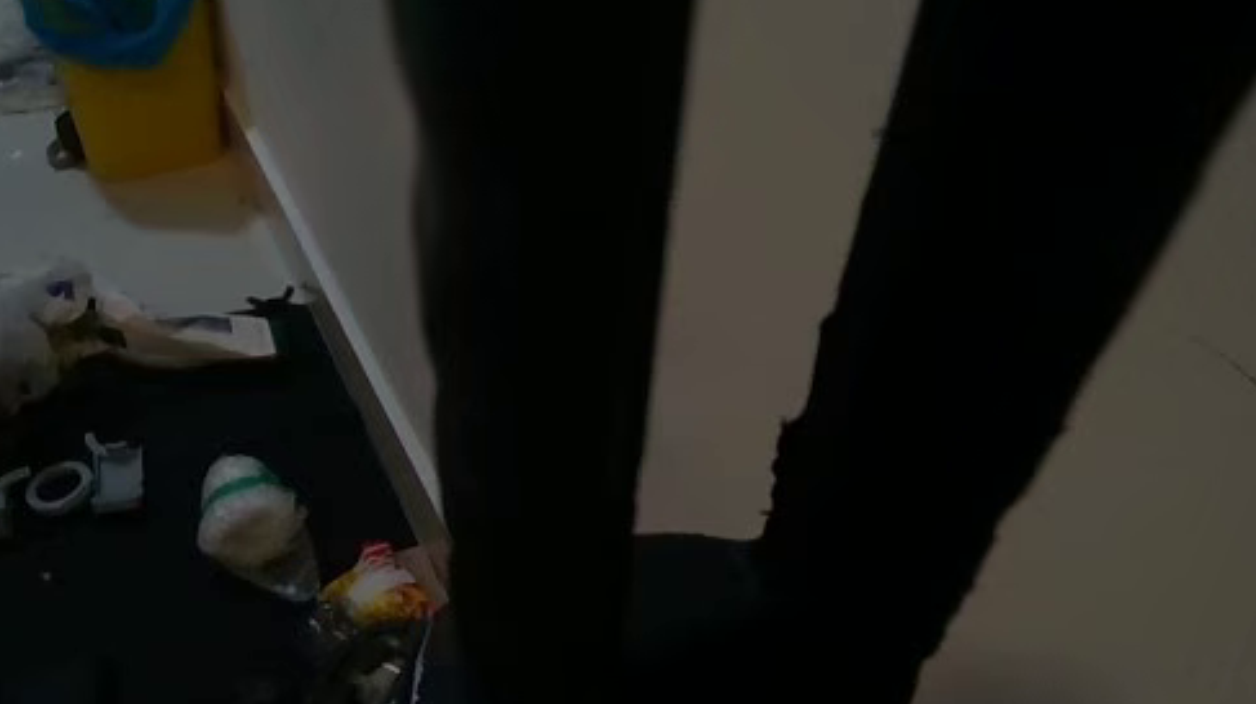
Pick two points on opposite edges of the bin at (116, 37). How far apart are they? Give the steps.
Real span: about 10.7 cm
Opposite edges: (54, 51), (211, 17)
Span in the image = sqrt((211 - 54)^2 + (51 - 17)^2) = 161 px
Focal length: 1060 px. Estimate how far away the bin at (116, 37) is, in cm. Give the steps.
Depth = focal length * real span / span in the image = 1060 * 10.7 / 161 = 70.4 cm
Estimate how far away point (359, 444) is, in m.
0.60
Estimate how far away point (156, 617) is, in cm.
50.8
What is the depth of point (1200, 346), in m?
0.17
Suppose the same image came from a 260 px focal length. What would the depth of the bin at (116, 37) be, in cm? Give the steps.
Depth = focal length * real span / span in the image = 260 * 10.7 / 161 = 17.3 cm
